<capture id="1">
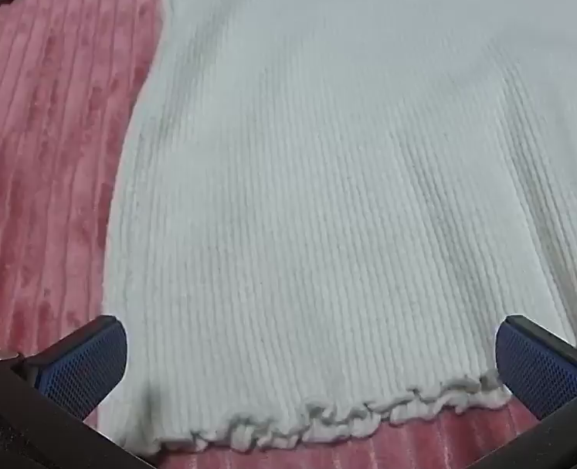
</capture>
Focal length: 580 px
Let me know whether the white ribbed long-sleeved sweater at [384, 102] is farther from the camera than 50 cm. no
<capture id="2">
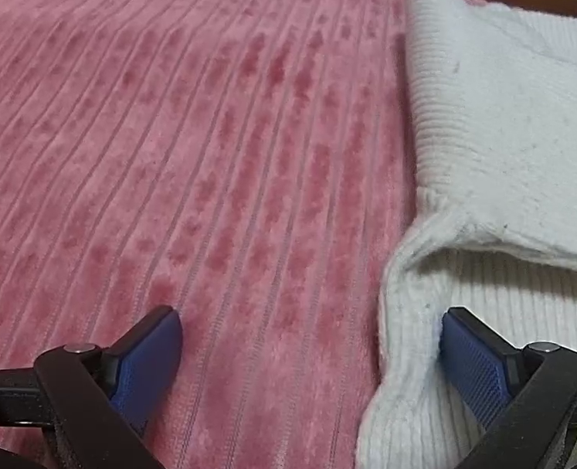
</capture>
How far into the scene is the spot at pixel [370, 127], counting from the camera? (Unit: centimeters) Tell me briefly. 22.2 cm.
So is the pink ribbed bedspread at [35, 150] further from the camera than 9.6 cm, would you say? yes
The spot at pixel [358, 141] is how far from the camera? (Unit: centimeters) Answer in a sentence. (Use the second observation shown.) The depth is 21.7 cm.
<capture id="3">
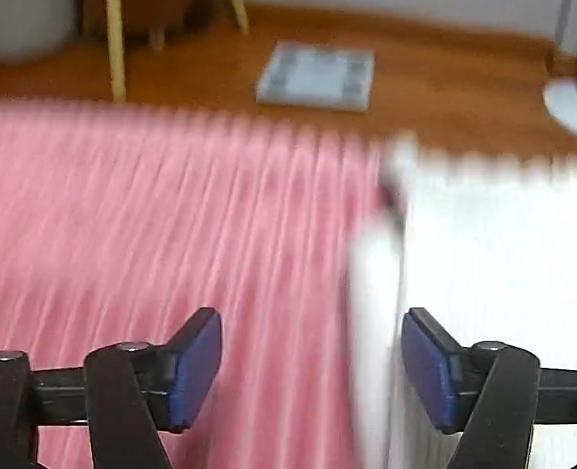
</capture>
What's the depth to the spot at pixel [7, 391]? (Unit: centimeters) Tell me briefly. 8.4 cm, roughly.
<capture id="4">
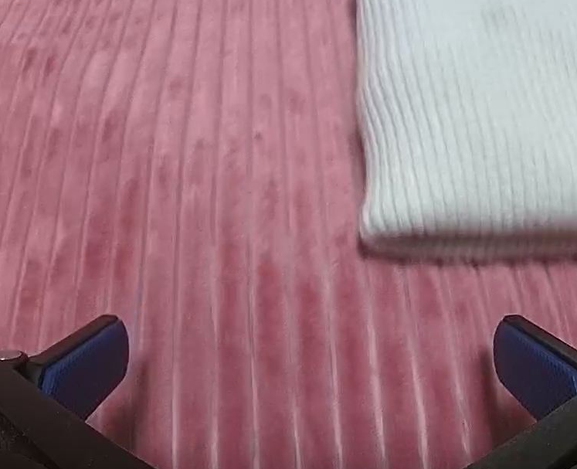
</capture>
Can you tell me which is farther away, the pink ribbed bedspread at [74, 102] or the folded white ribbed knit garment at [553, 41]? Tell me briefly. Probably the pink ribbed bedspread.
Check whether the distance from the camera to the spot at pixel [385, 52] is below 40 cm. yes
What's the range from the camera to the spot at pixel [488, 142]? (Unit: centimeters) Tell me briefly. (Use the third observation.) Estimated at 119.5 cm.
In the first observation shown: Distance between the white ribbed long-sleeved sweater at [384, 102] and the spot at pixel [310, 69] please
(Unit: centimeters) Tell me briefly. Just about 4.1 cm.
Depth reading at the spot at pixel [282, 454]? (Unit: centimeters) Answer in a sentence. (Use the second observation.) The spot at pixel [282, 454] sits about 13.6 cm away.
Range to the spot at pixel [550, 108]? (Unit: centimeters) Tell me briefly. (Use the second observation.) Roughly 20.3 cm from the viewpoint.
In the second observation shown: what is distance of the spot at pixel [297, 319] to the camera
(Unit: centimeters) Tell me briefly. About 16.3 cm.
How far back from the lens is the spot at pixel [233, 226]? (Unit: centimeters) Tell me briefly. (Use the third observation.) 26.4 cm or so.
